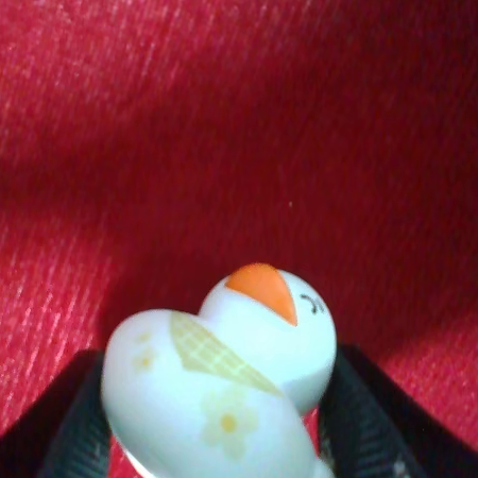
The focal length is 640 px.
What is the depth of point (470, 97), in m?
0.113
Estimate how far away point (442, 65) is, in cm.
11.1
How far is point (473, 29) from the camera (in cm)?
10.8
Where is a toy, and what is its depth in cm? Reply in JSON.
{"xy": [207, 393], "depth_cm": 9.1}
